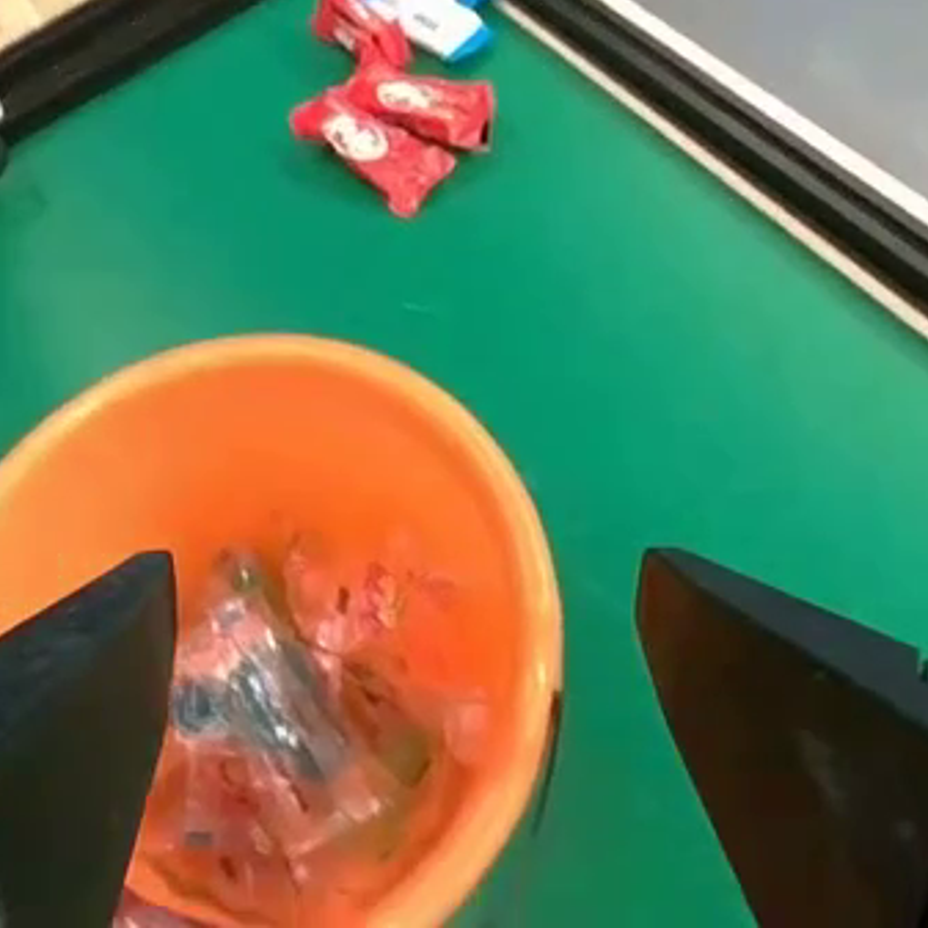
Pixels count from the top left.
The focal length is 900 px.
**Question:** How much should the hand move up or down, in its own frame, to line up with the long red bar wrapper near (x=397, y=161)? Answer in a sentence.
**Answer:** Move 27 mm up.

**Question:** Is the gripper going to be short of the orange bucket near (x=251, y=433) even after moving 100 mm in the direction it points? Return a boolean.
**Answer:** true

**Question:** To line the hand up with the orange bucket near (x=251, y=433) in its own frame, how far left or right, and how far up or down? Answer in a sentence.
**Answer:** It's 37 mm to the left and 39 mm down.

